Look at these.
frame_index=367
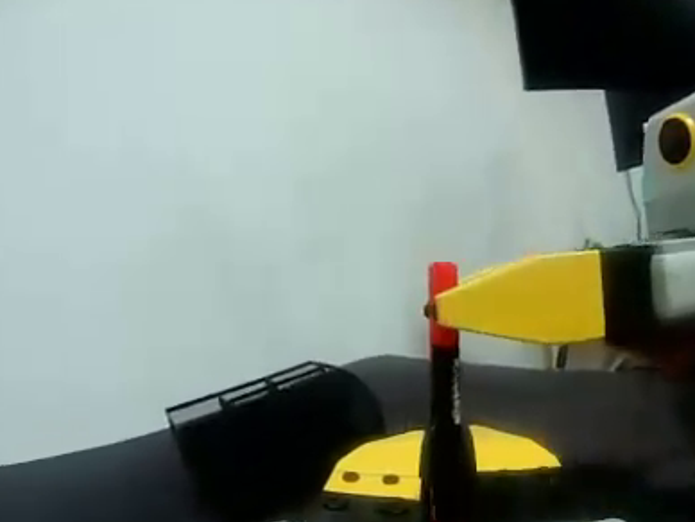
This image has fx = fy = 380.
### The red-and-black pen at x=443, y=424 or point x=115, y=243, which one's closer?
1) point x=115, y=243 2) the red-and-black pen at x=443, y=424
2) the red-and-black pen at x=443, y=424

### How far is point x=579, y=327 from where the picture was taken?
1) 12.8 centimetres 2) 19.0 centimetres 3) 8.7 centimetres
3) 8.7 centimetres

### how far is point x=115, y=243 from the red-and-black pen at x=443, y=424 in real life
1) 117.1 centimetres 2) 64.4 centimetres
2) 64.4 centimetres

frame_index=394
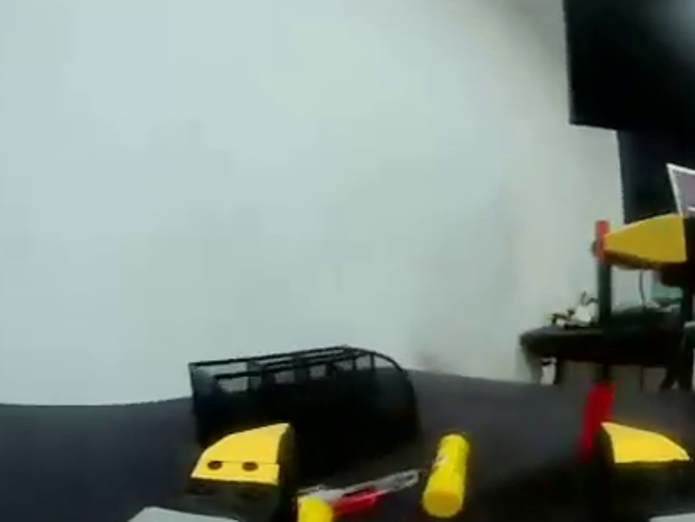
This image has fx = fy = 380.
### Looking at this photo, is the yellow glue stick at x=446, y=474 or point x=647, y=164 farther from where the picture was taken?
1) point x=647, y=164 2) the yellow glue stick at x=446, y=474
1) point x=647, y=164

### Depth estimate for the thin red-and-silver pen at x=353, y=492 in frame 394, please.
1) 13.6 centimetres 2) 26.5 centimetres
2) 26.5 centimetres

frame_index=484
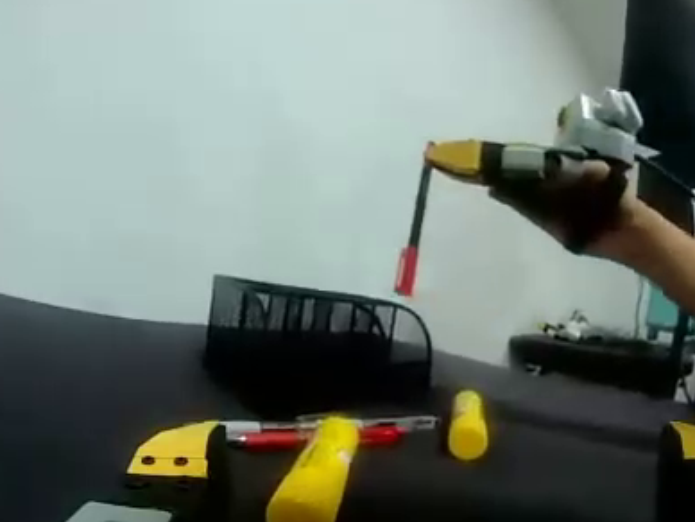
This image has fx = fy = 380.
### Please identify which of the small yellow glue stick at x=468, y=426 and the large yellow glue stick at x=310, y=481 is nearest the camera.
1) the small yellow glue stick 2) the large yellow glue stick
2) the large yellow glue stick

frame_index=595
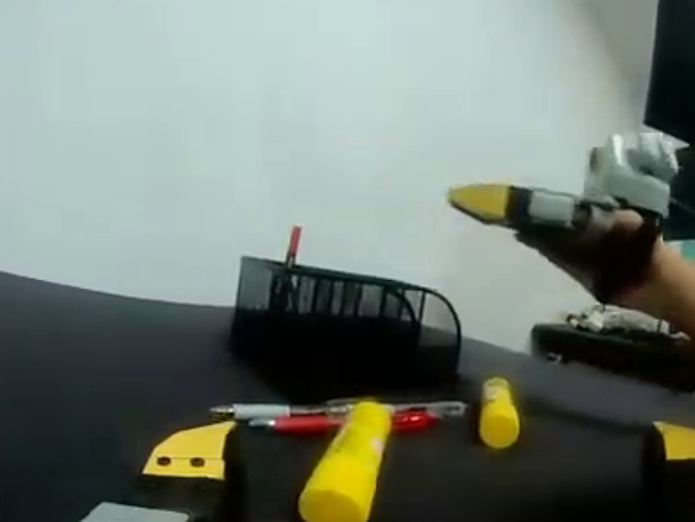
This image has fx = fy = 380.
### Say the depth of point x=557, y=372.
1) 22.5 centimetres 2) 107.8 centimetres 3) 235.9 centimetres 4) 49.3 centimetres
4) 49.3 centimetres

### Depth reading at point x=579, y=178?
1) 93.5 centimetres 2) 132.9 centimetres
2) 132.9 centimetres

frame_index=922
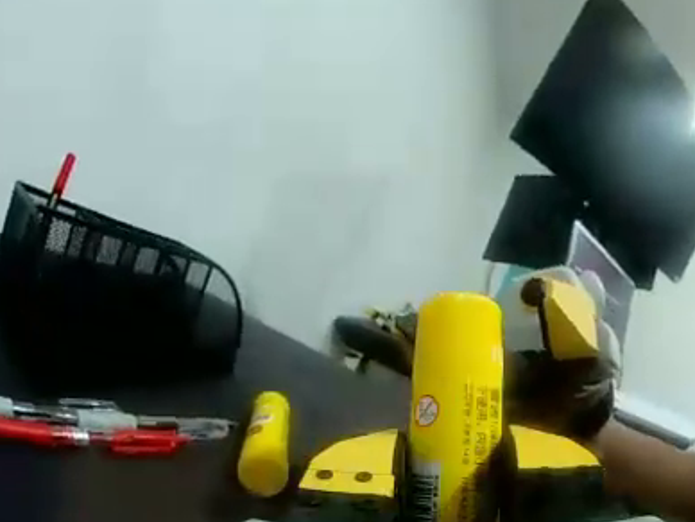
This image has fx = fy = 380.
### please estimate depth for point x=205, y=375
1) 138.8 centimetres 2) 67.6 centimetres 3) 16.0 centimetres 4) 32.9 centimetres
4) 32.9 centimetres

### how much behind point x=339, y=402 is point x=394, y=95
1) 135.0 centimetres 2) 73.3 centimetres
2) 73.3 centimetres

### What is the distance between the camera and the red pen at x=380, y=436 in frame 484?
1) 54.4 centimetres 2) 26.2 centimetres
2) 26.2 centimetres

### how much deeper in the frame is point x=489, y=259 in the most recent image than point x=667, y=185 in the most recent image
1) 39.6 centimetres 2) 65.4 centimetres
2) 65.4 centimetres

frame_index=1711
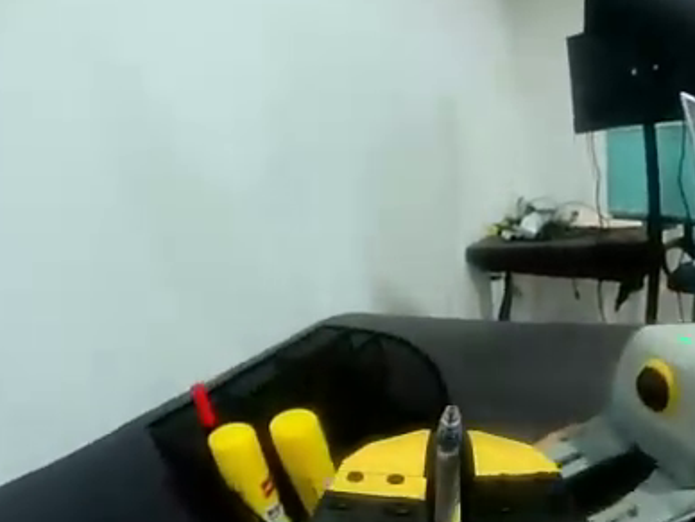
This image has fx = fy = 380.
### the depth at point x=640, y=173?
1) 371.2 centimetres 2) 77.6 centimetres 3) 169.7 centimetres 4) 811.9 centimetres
2) 77.6 centimetres

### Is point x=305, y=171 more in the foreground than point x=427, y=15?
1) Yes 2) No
1) Yes

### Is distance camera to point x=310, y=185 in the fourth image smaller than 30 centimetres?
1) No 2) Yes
1) No

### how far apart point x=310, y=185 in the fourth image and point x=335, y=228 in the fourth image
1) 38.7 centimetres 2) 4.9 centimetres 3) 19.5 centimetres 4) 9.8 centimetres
4) 9.8 centimetres

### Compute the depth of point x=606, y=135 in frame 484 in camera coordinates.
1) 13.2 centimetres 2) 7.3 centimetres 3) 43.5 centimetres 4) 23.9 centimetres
4) 23.9 centimetres

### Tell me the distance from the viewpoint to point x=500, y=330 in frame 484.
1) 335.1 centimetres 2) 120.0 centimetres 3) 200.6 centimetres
2) 120.0 centimetres

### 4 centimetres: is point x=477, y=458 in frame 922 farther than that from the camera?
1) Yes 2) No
1) Yes

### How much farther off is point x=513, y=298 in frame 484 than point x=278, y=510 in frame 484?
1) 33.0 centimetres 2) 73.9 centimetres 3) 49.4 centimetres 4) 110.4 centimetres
4) 110.4 centimetres

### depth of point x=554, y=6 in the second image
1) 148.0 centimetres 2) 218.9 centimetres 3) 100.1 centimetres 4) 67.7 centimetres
1) 148.0 centimetres

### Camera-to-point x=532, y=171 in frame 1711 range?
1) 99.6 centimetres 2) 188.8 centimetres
2) 188.8 centimetres

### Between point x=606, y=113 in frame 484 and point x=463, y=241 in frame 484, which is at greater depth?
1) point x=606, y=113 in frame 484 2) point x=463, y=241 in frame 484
2) point x=463, y=241 in frame 484

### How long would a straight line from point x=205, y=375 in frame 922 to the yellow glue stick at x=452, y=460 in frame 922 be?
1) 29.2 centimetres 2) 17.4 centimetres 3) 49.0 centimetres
1) 29.2 centimetres

